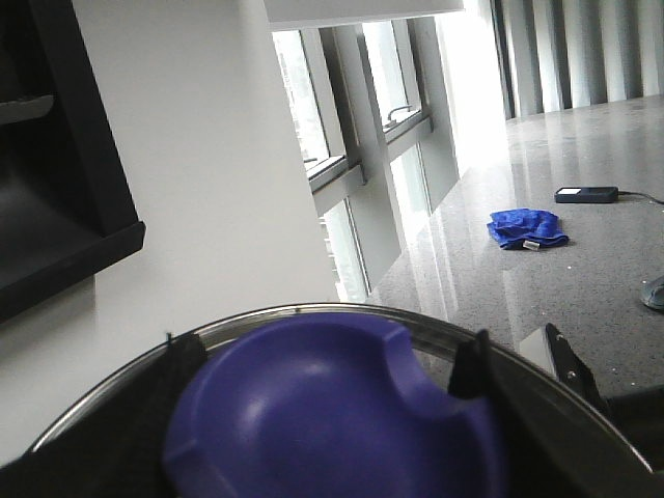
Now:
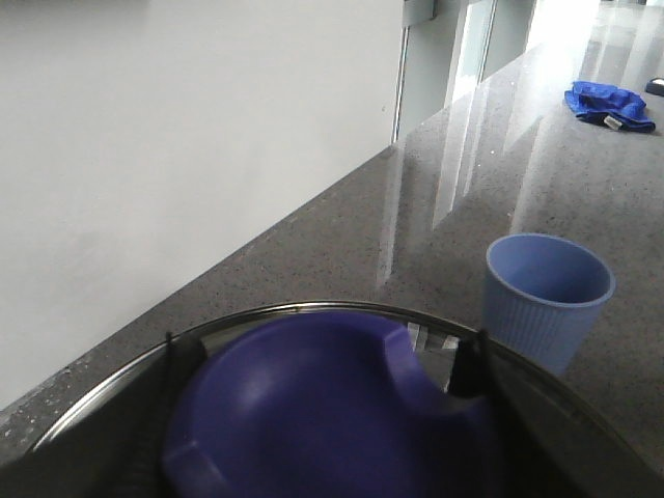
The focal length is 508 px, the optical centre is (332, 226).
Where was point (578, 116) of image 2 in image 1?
[502, 246]
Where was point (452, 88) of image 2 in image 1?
[403, 234]
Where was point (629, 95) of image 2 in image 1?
[538, 215]
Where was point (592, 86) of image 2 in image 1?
[507, 214]
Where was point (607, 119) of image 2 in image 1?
[525, 244]
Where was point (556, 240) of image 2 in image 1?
hidden
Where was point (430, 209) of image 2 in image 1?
hidden
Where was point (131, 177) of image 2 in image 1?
hidden
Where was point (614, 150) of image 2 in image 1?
[539, 272]
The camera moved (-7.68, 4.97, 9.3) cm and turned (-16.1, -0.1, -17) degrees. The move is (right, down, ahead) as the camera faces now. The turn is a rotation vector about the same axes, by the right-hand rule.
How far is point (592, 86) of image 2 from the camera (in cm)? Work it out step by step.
Same point in image 1: (507, 214)
Lens distortion: small
Corrected for the turn = (507, 214) rotated by (16.1, 0.1, 17) degrees = (531, 124)
Disparity in x = 531 - 592 = -61 px
Pixels from centre = 531 - 332 = 199 px
Depth = (focal length * move right - pixels from centre * move ahead) / disparity = (508 * (-7.68) - 199 * 9.3) / (-61) = (-3901.44 - 1850.7) / (-61) = -5752.14 / (-61) = 94.3 cm
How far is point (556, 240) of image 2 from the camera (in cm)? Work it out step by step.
Same point in image 1: hidden, so can't triangulate
Estimated depth ≈ 37.9 cm
